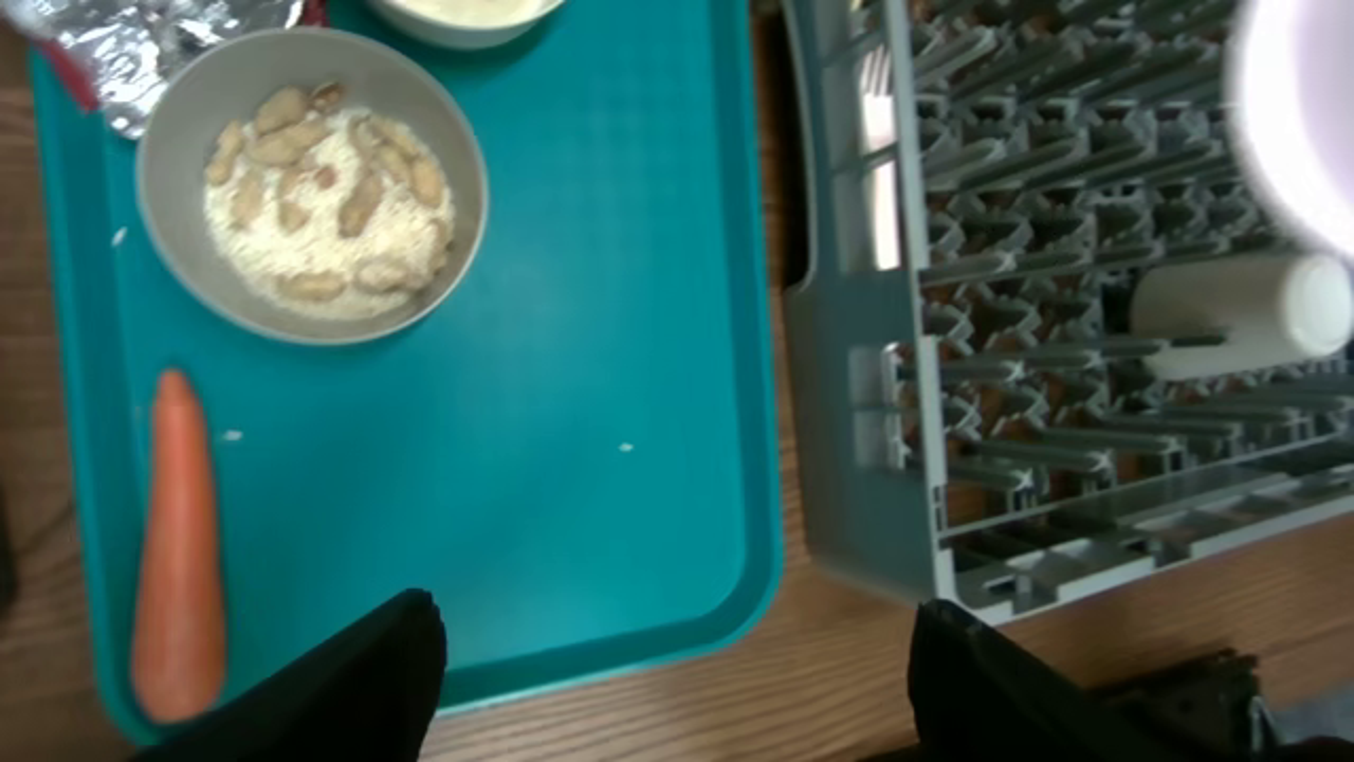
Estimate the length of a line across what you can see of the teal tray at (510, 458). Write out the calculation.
Actual size ≈ 30.3 cm
Edge pixels: (67, 390), (766, 317)
Apparent size = √((766 − 67)² + (390 − 317)²) = 703 px
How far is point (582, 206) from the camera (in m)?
0.344
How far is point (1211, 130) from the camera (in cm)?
47.6
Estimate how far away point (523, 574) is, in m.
0.335
